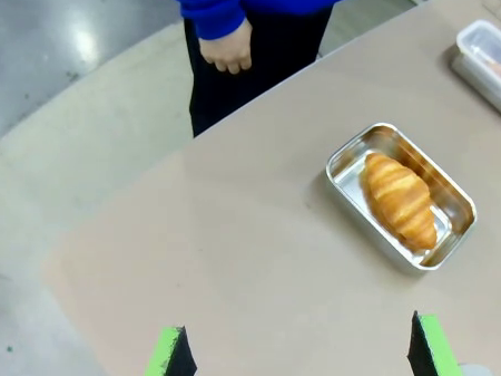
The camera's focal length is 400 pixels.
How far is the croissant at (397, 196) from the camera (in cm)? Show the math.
Actual size ≈ 13.1 cm
Edge pixels: (365, 164), (436, 235)
Apparent size = √((436 - 365)² + (235 - 164)²) = 100 px
Depth = focal length × actual size / apparent size = 400 × 13.1 / 100 = 52.4 cm
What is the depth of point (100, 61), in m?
1.667
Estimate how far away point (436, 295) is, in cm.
49.3
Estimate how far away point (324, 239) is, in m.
0.501
